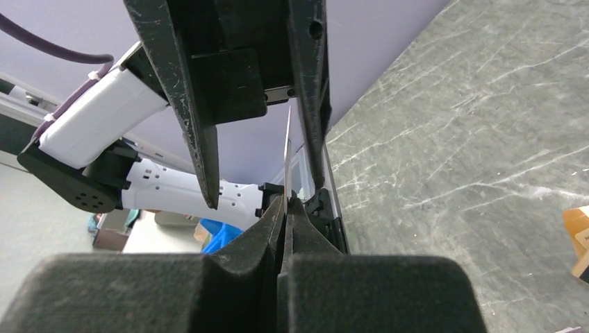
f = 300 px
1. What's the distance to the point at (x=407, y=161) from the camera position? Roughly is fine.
Roughly 47 cm
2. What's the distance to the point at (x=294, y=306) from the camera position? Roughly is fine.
Roughly 3 cm
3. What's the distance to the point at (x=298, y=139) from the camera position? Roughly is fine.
Roughly 79 cm
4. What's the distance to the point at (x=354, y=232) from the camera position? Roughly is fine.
Roughly 50 cm
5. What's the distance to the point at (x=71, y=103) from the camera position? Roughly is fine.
Roughly 33 cm
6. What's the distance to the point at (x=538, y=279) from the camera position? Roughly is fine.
Roughly 27 cm
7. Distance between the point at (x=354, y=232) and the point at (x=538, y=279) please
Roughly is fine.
Roughly 26 cm
